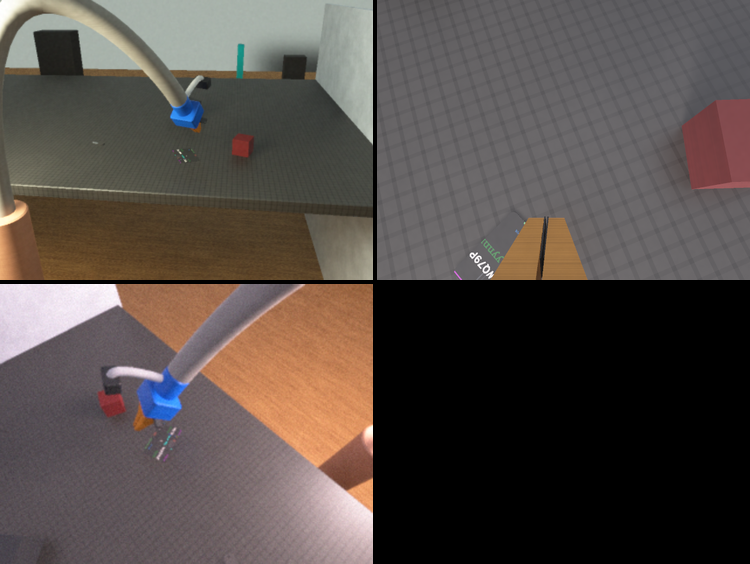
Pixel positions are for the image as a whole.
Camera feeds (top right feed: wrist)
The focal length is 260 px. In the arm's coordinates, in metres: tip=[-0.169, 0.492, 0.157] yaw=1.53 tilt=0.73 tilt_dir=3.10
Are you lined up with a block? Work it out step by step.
Block: at (719, 145)
Where the gripper would land if it went straight down: (554, 220)
Gap right in the picture: about 0.093 m
Gap up in the picture: about 0.042 m
Picture right, in the arm's axes = (cos(yaw), sin(yaw)) = (cos(1.53), sin(1.53)) = (0.041, 0.999)
Picture up, in the arm's axes = (-sin(yaw), cos(yaw)) = (-0.999, 0.041)
Move = gap right * picture right + gap up * picture up = 0.093 * (0.041, 0.999) + 0.042 * (-0.999, 0.041) = (-0.038, 0.095) m
Target = tip + move = (-0.169, 0.492) + (-0.038, 0.095) = (-0.207, 0.587) m
Length of the move = sqrt((-0.038)^2 + 0.095^2) = 0.102 m
Lined up (within 0.02 m)? 0.102 >= 0.02, so no
